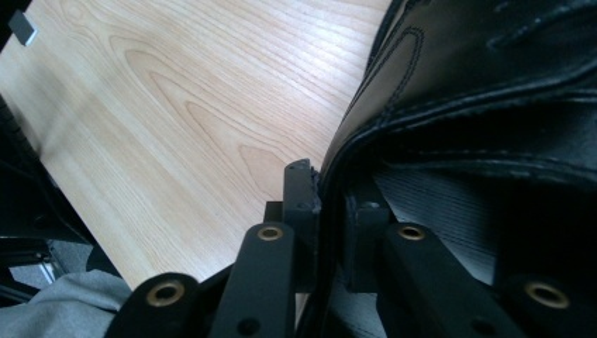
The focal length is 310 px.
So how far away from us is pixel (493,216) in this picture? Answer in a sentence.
The camera's distance to pixel (493,216) comes out to 13.3 cm.
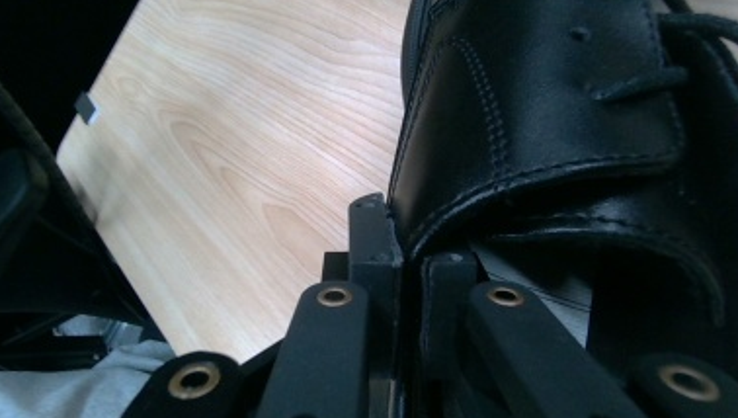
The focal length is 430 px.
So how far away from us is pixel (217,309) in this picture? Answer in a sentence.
The camera's distance to pixel (217,309) comes out to 29.4 cm.
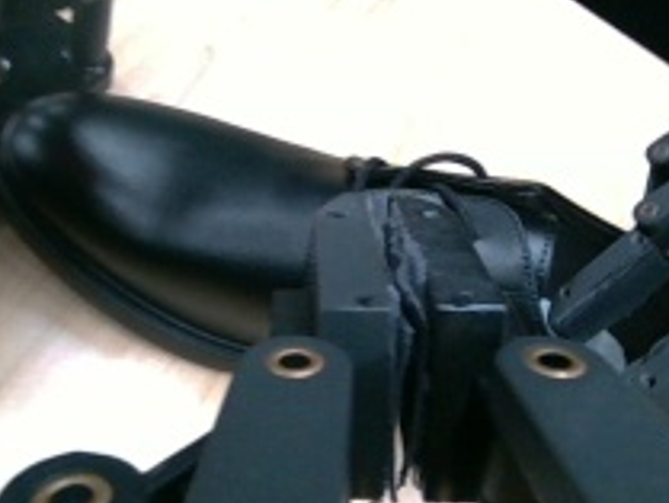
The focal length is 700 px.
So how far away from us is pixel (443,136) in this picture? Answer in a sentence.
The camera's distance to pixel (443,136) comes out to 38.7 cm.
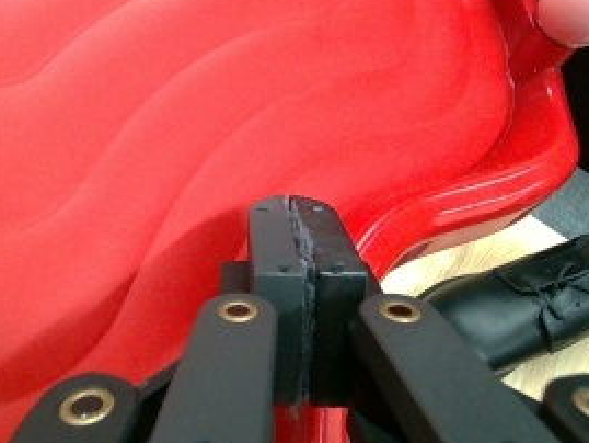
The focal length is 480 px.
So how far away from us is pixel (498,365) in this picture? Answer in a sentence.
The camera's distance to pixel (498,365) comes out to 43.3 cm.
